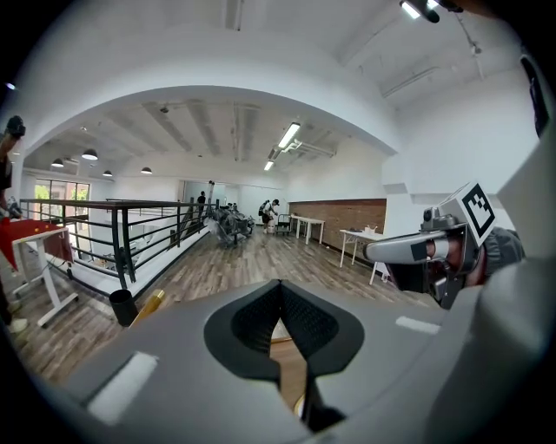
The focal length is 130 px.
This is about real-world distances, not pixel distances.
The segment joining pixel (293, 101) and pixel (289, 181) has a length of 5.52 m.
A string stretched from pixel (382, 205) to pixel (328, 186) would measure 1.78 m.
Out of pixel (199, 127) and pixel (192, 136), closest to the camera is pixel (199, 127).
In the real scene, pixel (199, 127) and pixel (332, 199) are separated by 4.56 m, point to point.
